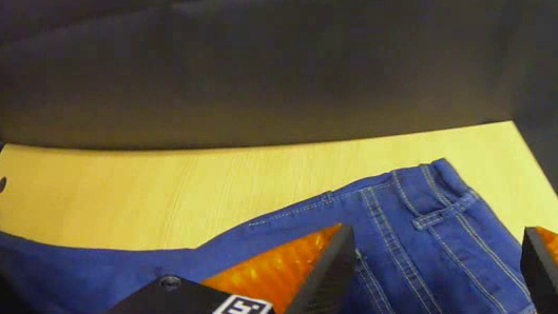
[request] Which one is farther, camera-wise: the point at (496,118) or the dark blue denim jeans at (435,252)?
[reply] The point at (496,118).
[request] Judge whether the point at (273,154) lies more than 910 millimeters away from the camera. Answer yes or no.
[reply] No.
[request] What's the z-distance of the point at (480,15) from the camera?
[reply] 212 millimeters.
